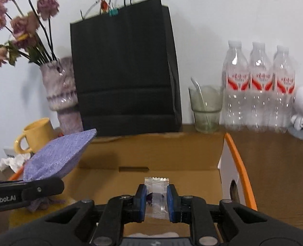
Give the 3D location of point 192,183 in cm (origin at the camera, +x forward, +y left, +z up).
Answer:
(27.0, -6.6, -9.5)

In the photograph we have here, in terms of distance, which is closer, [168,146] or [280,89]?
[168,146]

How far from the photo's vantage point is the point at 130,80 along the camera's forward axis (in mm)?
392

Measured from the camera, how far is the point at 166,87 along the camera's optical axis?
1.213 ft

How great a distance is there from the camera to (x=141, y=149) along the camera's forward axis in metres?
0.304

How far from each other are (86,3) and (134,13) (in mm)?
251

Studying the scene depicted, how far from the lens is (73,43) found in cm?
40.0

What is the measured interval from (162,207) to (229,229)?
5.6cm

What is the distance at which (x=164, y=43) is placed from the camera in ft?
1.096

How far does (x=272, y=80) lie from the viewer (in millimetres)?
351

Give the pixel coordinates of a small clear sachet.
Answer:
(157, 186)

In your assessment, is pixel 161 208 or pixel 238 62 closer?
pixel 161 208

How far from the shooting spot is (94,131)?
9.24 inches

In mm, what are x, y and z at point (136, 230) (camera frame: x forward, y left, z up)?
(200, 21, -137)

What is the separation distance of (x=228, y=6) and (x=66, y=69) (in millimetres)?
461

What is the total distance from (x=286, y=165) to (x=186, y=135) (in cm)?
21.4

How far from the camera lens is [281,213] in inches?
6.93

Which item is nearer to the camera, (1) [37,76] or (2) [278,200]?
(2) [278,200]
